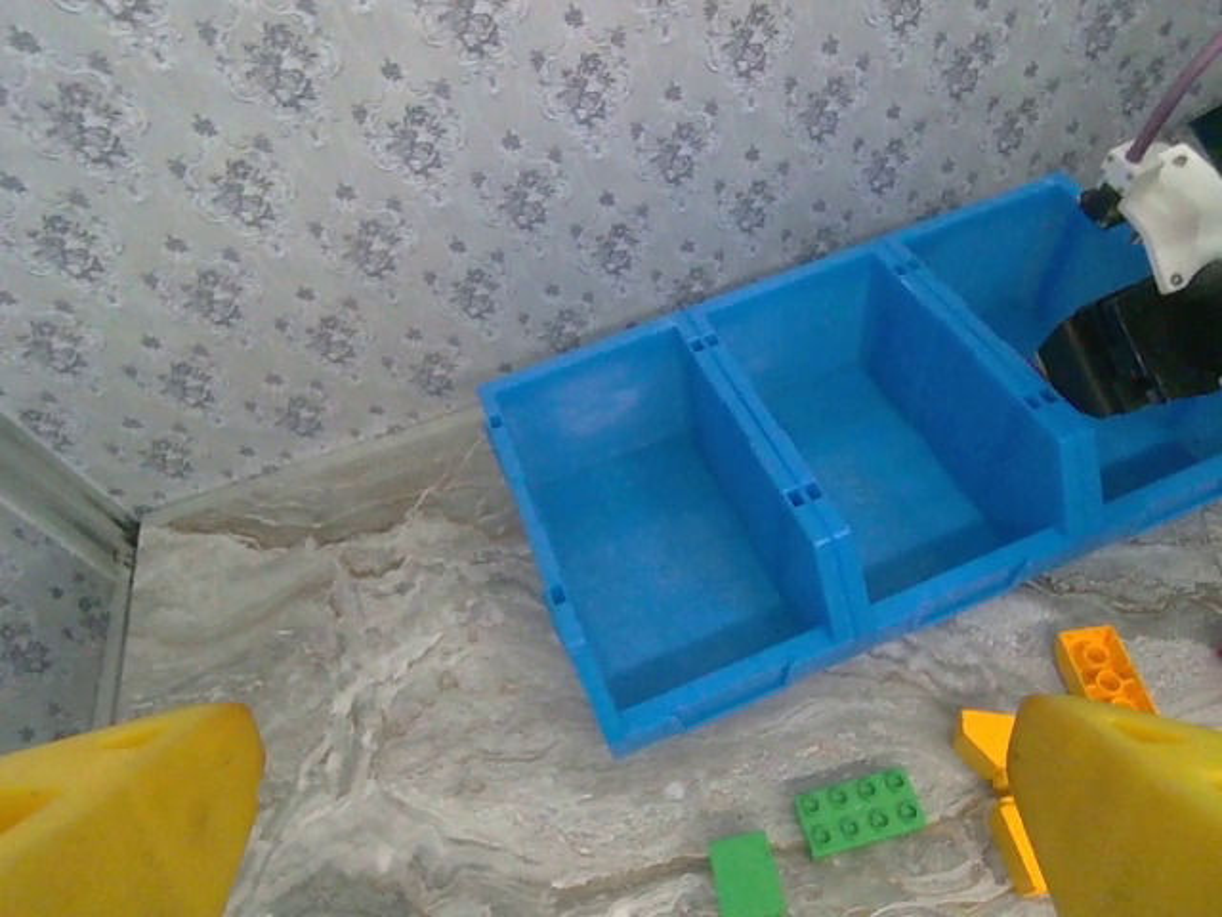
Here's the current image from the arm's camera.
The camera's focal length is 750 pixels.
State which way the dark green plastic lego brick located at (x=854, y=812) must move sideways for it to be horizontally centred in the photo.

left

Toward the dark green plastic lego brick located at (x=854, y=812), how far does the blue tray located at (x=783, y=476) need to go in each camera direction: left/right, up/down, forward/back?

right 1.3 in; down 7.1 in; back 1.0 in

